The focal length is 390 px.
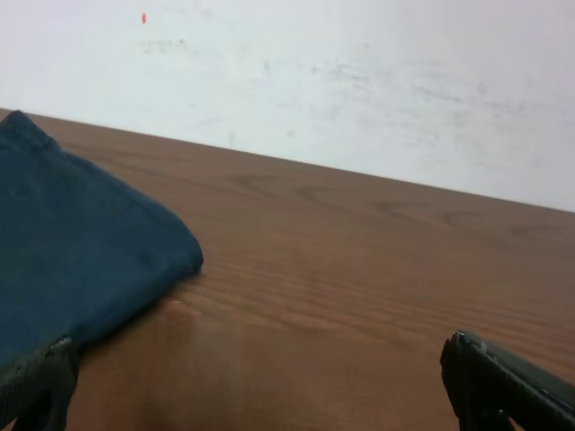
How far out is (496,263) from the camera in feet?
1.571

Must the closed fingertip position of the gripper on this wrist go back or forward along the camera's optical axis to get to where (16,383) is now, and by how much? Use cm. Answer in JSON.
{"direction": "back", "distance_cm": 2.6}

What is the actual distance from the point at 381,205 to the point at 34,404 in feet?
1.675

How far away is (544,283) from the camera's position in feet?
1.522

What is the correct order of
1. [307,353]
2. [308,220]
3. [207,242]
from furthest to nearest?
[308,220] > [207,242] > [307,353]

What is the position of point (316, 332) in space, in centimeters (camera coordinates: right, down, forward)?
(2.4, 9.7, 32.6)

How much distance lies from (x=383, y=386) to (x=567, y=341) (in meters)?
0.213

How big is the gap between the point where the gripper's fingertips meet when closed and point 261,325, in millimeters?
232

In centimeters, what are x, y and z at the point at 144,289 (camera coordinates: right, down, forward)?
(-9.7, 5.0, 25.7)

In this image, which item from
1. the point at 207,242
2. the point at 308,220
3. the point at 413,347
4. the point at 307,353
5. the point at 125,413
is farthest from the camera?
the point at 308,220

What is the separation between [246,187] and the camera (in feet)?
1.697

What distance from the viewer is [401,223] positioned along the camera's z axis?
0.517m

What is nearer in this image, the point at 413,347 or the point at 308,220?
the point at 413,347

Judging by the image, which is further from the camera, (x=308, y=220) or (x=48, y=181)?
(x=308, y=220)

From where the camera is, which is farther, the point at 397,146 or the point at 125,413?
the point at 397,146

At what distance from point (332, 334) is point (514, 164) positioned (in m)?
0.461

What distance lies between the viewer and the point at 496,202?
636 millimetres

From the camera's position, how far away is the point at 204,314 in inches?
12.44

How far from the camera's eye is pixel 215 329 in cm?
30.5

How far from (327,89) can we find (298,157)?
113mm

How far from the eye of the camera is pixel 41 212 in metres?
0.279

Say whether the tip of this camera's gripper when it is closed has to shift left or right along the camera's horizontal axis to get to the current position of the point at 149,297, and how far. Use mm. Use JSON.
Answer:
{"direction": "left", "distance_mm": 88}

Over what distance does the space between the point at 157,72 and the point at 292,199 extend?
277 millimetres

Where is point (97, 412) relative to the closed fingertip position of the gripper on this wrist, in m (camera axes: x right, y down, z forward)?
(-0.109, 0.087, 0.135)

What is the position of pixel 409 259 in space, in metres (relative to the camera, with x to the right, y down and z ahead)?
(0.136, 0.049, 0.448)

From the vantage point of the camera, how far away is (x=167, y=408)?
0.242m

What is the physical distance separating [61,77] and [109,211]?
399 mm
